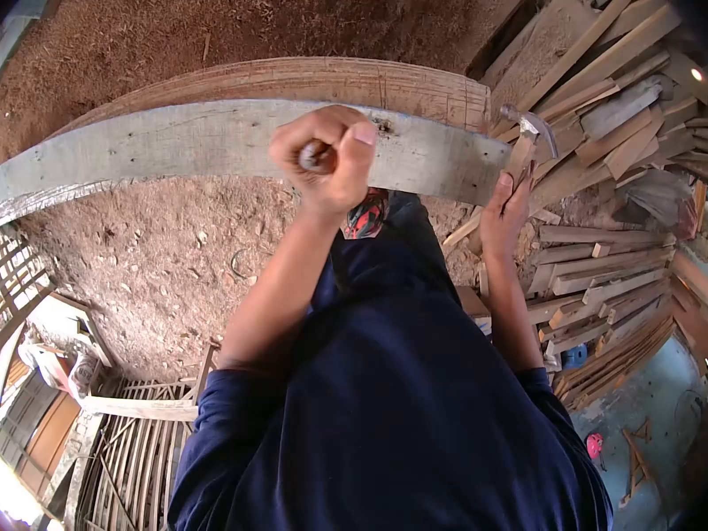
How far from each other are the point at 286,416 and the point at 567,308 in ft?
6.679

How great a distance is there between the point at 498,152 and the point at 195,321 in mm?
1838

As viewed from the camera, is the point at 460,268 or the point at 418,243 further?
the point at 460,268

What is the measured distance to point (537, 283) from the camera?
1624mm

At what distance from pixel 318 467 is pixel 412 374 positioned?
0.375 feet

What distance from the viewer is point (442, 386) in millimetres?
209

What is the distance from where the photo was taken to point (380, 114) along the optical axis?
1.037 feet

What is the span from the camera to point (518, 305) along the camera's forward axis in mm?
361

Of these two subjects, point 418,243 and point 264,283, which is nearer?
point 264,283

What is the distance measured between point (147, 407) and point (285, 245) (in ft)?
6.126

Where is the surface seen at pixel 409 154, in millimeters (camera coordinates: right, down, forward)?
(77, -152, 348)

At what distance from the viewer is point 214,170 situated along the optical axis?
1.116ft

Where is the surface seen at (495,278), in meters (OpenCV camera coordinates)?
(0.217, 0.020, 0.378)

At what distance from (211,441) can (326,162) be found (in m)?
0.259

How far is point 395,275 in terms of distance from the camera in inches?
15.66

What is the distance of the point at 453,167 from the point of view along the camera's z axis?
0.361 meters

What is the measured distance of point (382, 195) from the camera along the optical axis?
1.224m

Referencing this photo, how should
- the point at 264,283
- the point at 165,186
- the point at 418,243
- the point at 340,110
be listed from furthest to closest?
the point at 165,186, the point at 418,243, the point at 264,283, the point at 340,110

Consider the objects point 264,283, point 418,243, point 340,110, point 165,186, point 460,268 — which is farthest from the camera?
point 460,268

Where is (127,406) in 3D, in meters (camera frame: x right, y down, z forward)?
(-1.518, 0.966, 1.173)

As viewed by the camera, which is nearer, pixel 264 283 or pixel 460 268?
pixel 264 283

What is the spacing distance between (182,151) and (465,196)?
433 mm

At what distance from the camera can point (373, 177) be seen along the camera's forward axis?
0.364m
